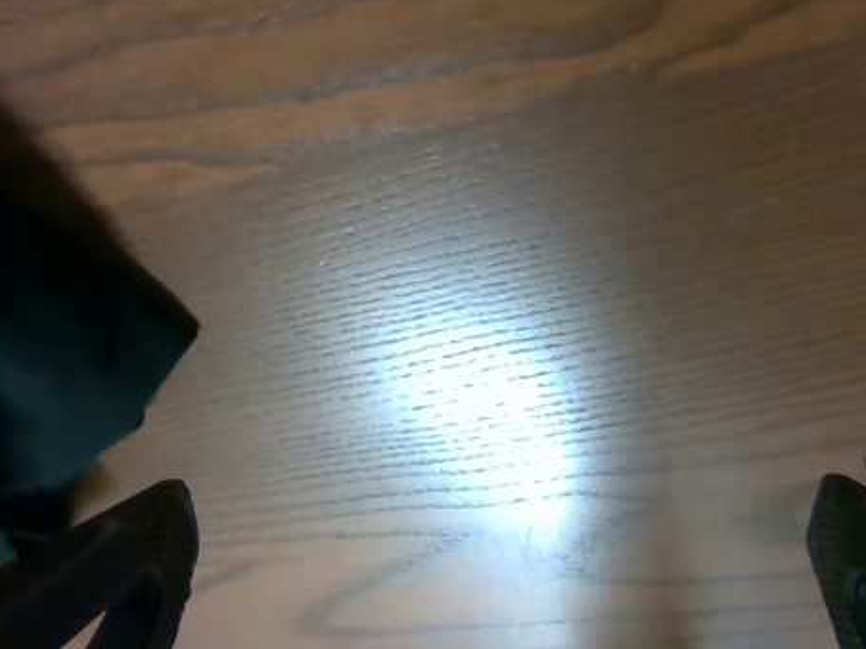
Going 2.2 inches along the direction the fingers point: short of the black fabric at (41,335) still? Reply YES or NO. YES
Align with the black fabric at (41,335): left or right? left
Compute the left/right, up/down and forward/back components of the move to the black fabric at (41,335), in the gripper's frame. 6.8 inches left, 1.4 inches down and 5.2 inches forward
